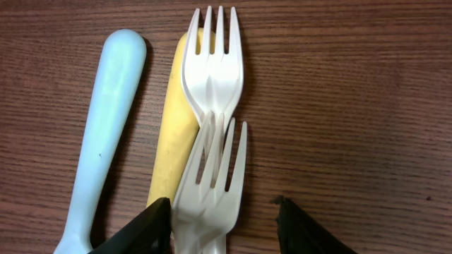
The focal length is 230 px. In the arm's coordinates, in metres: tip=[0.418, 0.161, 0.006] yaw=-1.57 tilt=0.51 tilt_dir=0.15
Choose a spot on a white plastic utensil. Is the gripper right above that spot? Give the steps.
White plastic utensil: at (206, 205)
Going straight down, the gripper lands at: (225, 203)
Error right in the picture ≈ -0.008 m
Error up in the picture ≈ -0.001 m
Picture right, in the arm's axes = (cos(yaw), sin(yaw)) = (cos(-1.57), sin(-1.57)) = (0.001, -1.000)
Picture up, in the arm's axes = (-sin(yaw), cos(yaw)) = (1.000, 0.001)
Move = error right * picture right + error up * picture up = -0.008 * (0.001, -1.000) + (-0.001) * (1.000, 0.001) = (-0.001, 0.008) m
New position = tip + move = (0.418, 0.161) + (-0.001, 0.008) = (0.417, 0.169) m
Distance to move = sqrt((-0.001)^2 + 0.008^2) = 0.008 m
Lined up (within 0.02 m)? 0.008 < 0.02, so yes
